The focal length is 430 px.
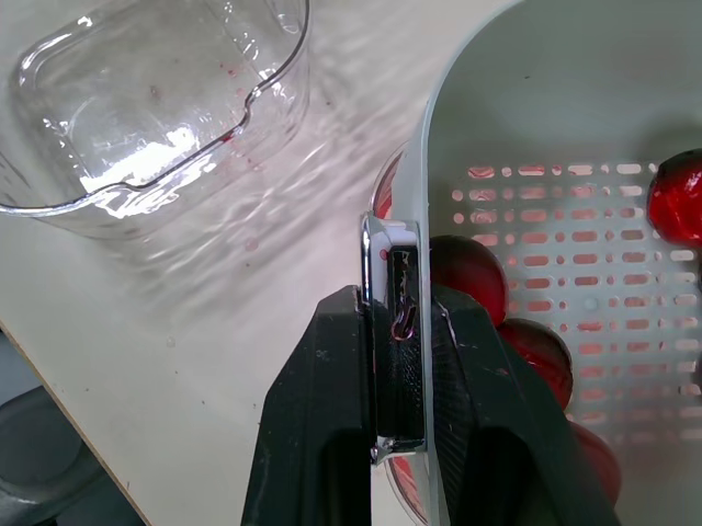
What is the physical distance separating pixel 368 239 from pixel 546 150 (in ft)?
0.294

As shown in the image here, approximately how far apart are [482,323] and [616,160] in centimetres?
10.7

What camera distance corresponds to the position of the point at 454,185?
0.452 feet

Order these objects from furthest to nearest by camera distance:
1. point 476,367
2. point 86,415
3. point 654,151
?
point 86,415 > point 654,151 > point 476,367

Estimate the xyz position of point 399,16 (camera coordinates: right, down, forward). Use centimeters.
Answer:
(2.7, -14.0, 24.3)

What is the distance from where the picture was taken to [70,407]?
0.199 m

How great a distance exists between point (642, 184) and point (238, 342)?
178 mm

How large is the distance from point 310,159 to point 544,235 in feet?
0.417

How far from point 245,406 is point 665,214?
0.184 metres

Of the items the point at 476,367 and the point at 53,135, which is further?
the point at 53,135

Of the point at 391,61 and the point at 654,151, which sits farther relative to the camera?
the point at 391,61

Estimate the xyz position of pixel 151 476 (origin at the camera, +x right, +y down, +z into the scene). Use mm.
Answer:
(-92, 98, 196)

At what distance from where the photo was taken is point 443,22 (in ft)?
0.801

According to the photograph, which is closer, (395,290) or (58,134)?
(395,290)

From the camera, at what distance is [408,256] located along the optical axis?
0.253 feet

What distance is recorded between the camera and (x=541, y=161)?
0.140m

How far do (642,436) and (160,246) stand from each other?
0.214 meters

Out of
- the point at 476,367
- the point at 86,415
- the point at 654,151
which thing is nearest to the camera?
the point at 476,367

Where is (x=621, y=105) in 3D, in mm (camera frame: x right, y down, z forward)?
(79, -46, 126)

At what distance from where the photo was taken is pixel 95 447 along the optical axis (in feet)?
0.646

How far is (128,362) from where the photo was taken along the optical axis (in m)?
0.204

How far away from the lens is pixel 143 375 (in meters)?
0.204

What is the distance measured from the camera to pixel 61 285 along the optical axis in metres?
0.208
